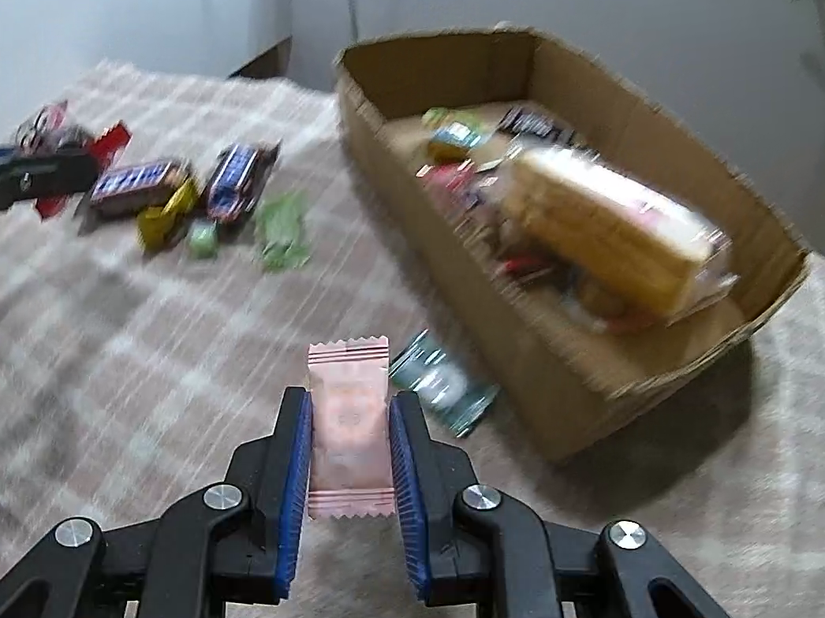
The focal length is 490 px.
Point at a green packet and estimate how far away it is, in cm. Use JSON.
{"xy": [422, 368], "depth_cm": 20.0}
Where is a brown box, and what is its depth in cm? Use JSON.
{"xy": [571, 382], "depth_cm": 13.4}
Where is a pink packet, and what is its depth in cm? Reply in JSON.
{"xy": [352, 482], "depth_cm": 10.7}
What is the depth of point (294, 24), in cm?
75.0
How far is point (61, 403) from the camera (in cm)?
19.2
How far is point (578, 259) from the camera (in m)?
0.192
